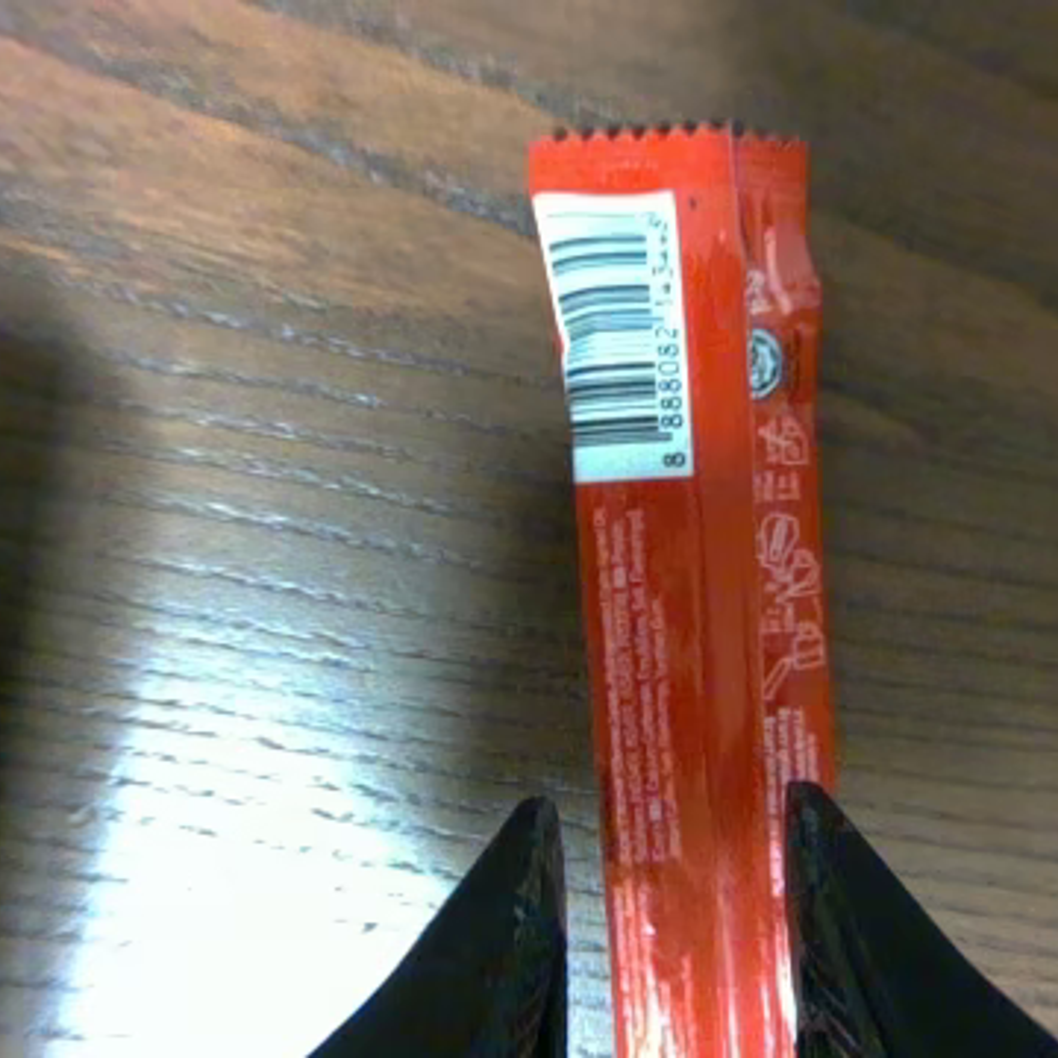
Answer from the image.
The overall length of the barcode @ <609, 233> works out to 31 millimeters.
The physical width of the barcode @ <609, 233> comes out to 14 millimeters.
Taking depth into account, the red snack packet @ <668, 204> and the barcode @ <609, 233> are 7 millimeters apart.
